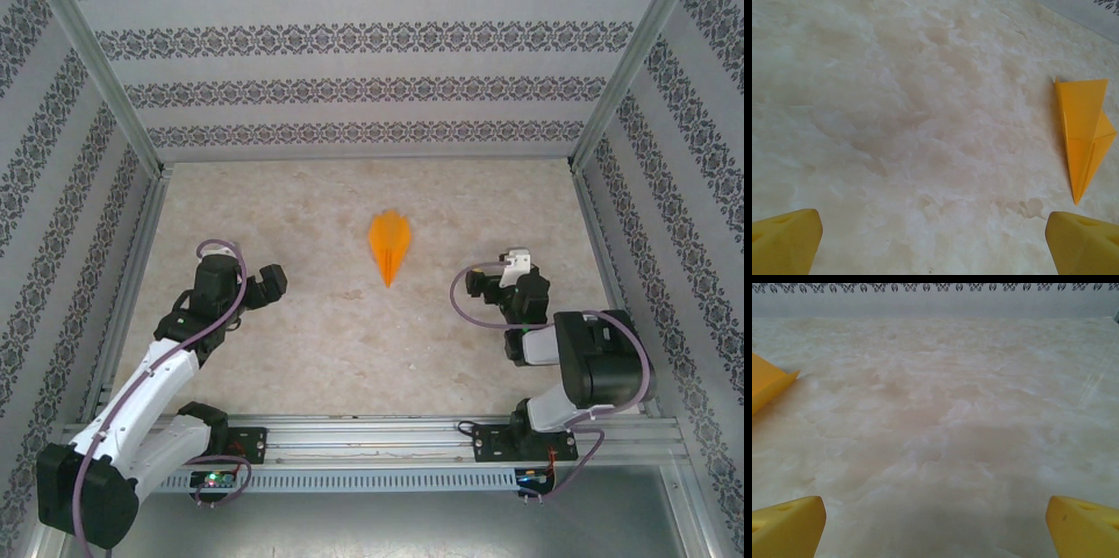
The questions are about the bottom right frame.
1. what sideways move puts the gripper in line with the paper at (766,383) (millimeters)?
Left by 182mm.
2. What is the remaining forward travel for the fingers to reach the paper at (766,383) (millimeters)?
Around 167mm.
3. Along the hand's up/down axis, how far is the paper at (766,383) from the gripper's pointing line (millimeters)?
Up by 6mm.
